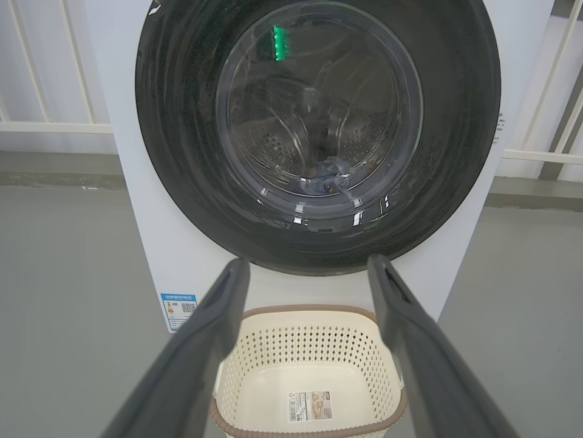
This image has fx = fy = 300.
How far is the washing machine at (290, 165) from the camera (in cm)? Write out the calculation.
Real span ≈ 55.0 cm
Opposite edges: (122, 165), (496, 165)
Apparent span = 496 − 122 = 374 px
Distance = focal length × real span ÷ apparent span = 300 × 55.0 ÷ 374 = 44.1 cm
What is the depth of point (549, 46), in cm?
111.6
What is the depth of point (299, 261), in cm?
47.1
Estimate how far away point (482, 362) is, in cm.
59.7
